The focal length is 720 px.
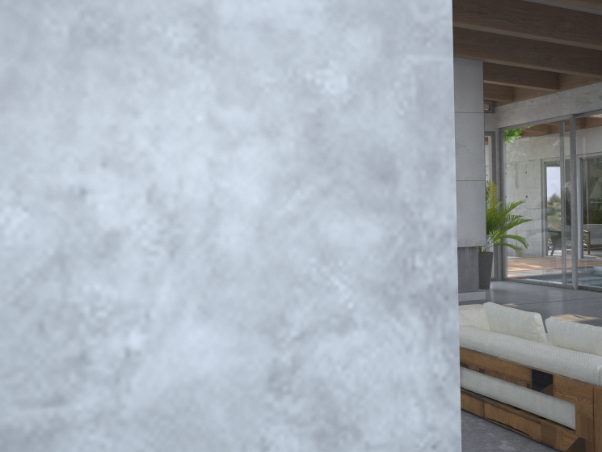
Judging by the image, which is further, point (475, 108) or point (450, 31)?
point (475, 108)

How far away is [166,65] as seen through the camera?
22.2 inches

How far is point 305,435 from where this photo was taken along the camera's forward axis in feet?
2.00

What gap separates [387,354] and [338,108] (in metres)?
0.22

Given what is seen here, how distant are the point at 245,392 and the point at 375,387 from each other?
0.12 metres

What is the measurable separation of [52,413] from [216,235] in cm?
18

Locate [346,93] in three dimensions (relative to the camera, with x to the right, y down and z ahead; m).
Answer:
(0.04, -0.11, 0.62)

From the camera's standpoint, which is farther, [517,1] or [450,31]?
[517,1]

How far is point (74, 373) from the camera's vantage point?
54 centimetres

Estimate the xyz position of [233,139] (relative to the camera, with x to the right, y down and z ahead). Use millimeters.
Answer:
(-55, -71, 584)

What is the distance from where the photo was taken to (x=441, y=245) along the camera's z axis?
66 centimetres

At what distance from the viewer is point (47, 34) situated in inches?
20.9

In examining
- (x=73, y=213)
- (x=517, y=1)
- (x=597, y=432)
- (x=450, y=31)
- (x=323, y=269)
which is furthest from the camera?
(x=517, y=1)

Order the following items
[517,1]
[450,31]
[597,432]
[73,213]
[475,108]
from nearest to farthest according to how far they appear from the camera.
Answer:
[73,213]
[450,31]
[597,432]
[517,1]
[475,108]

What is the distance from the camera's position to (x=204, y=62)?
575 mm

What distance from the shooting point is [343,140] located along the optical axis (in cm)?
62

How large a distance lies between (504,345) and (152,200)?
4085mm

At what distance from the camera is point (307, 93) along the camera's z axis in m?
0.61

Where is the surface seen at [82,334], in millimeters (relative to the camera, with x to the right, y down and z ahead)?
(-167, 83, 541)

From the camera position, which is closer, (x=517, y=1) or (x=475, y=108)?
(x=517, y=1)

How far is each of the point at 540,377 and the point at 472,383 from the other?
699 mm

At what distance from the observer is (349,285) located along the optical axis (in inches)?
24.6

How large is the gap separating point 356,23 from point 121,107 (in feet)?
0.71
